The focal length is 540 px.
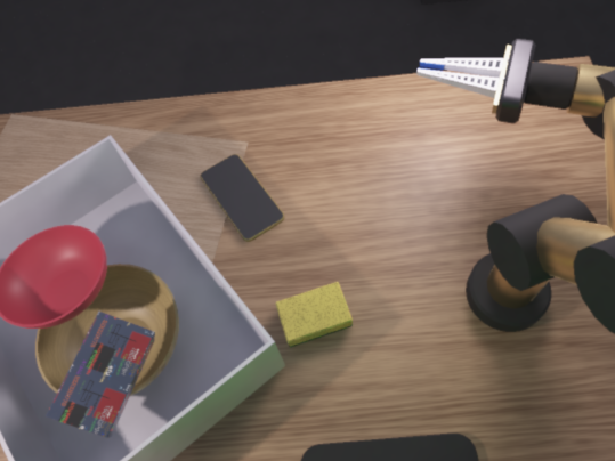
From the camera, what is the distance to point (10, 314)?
0.693 m

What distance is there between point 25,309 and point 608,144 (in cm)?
73.8

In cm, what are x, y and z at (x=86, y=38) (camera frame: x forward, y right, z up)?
(216.5, -88.3, 76.8)

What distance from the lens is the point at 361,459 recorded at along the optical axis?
26.77 inches

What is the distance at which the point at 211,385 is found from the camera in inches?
29.13

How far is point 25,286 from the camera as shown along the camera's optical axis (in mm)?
735

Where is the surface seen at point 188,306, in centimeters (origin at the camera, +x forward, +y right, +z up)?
(79.3, -17.1, -11.0)

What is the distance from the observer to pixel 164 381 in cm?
74.7

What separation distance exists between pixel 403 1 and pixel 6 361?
1.926 m

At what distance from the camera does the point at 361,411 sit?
2.345ft

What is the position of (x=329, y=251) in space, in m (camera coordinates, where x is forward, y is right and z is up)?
(0.821, 0.033, -0.032)

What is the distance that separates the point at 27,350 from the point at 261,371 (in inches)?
13.74

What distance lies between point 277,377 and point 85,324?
11.12 inches

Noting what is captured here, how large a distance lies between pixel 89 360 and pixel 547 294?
579 mm

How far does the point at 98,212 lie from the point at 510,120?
2.086ft

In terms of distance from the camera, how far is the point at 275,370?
0.729 m

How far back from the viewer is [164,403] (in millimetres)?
734

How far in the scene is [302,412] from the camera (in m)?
0.720
